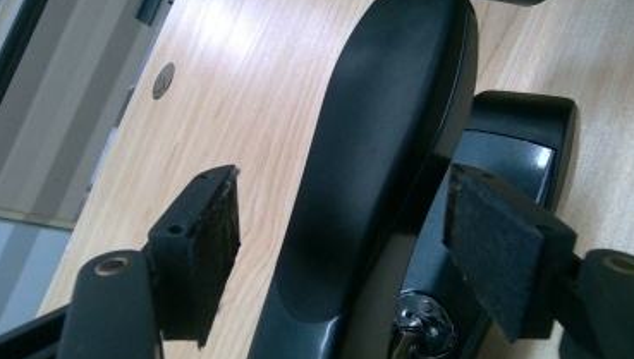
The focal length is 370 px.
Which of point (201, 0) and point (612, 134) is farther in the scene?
point (201, 0)

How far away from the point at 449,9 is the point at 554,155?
0.086 metres

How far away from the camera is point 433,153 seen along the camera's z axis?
9.0 centimetres

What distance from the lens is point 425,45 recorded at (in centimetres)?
8.8

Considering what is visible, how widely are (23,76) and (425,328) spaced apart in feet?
4.841

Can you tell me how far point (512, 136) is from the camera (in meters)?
0.155

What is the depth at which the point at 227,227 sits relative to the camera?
0.094 m

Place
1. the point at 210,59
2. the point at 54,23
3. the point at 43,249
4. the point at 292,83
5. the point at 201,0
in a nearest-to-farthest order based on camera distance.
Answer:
the point at 292,83 → the point at 210,59 → the point at 201,0 → the point at 54,23 → the point at 43,249

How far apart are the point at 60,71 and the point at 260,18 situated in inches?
48.82

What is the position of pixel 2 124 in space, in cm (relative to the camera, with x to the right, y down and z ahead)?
(-101.0, -17.6, 115.1)

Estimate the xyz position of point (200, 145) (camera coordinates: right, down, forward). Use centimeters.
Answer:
(-11.0, -3.2, 34.5)

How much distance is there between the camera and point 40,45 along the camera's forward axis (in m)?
1.177

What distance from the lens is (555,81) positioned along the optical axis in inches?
6.43

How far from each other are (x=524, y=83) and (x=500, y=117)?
2.6cm

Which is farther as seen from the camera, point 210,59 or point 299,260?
point 210,59

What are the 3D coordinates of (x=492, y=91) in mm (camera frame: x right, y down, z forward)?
(80, -40, 172)

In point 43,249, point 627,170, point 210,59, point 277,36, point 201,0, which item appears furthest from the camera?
point 43,249

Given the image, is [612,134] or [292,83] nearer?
[612,134]

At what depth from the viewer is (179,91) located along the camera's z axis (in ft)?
1.342

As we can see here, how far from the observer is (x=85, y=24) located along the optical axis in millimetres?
1255

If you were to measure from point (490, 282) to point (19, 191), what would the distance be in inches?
60.58

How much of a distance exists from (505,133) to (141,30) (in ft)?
5.089

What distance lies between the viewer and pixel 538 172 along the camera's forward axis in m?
0.145
